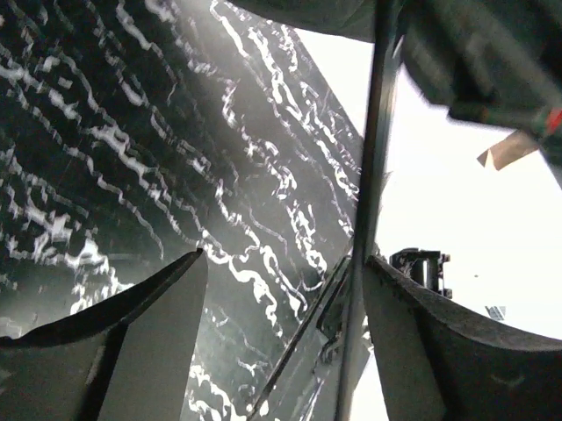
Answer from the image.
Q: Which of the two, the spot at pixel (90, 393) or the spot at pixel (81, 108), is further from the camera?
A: spot at pixel (81, 108)
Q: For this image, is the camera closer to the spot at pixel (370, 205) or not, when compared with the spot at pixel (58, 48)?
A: yes
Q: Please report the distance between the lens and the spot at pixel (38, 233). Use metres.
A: 0.32
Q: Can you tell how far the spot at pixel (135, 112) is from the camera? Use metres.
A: 0.40
